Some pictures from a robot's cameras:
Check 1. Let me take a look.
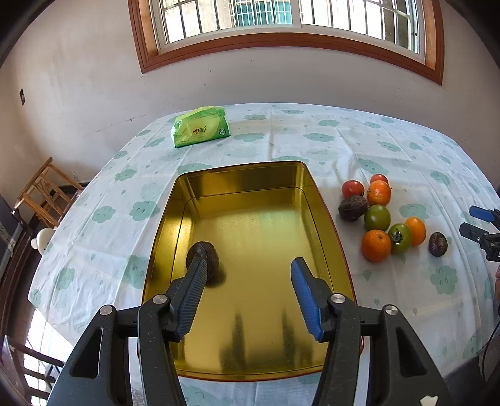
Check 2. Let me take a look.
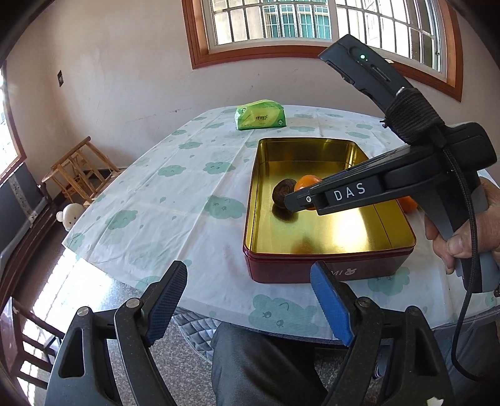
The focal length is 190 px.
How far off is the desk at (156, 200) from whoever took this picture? Approximately 30.7 centimetres
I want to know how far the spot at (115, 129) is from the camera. Approximately 128.0 centimetres
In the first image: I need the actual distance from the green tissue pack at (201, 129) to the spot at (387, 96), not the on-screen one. Approximately 85.6 centimetres
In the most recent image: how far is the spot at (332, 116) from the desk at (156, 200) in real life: Approximately 59.7 centimetres
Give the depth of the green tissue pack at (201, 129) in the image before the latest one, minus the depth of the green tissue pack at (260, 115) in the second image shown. -6.9 centimetres
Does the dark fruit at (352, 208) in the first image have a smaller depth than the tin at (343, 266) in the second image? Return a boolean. False
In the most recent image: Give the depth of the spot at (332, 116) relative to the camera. Approximately 55.6 centimetres
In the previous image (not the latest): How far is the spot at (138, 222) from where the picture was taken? Approximately 26.8 centimetres
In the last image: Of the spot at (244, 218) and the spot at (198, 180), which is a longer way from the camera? The spot at (198, 180)
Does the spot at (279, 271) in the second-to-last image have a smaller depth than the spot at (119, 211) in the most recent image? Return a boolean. True
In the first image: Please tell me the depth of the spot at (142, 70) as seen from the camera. Approximately 66.7 centimetres
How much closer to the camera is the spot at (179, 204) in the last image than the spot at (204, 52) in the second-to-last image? 32.4 centimetres
